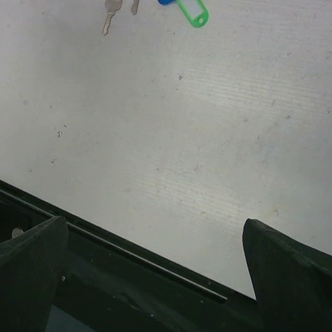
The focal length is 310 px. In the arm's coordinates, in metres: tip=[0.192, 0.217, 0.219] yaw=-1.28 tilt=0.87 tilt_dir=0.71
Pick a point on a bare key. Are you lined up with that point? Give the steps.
Bare key: pixel (109, 15)
Where the gripper would land, going straight down: (241, 184)
Offset right in the image ≈ -0.171 m
Offset up in the image ≈ 0.212 m
Image right, in the arm's axes = (cos(yaw), sin(yaw)) = (cos(-1.28), sin(-1.28)) = (0.287, -0.958)
Image up, in the arm's axes = (-sin(yaw), cos(yaw)) = (0.958, 0.287)
Move = offset right · image right + offset up · image up = -0.171 · (0.287, -0.958) + 0.212 · (0.958, 0.287) = (0.154, 0.225) m
New position = tip + move = (0.192, 0.217) + (0.154, 0.225) = (0.346, 0.442) m
Length of the move = √(0.154² + 0.225²) = 0.273 m
Lined up (within 0.02 m)? 0.273 ≥ 0.02, so no
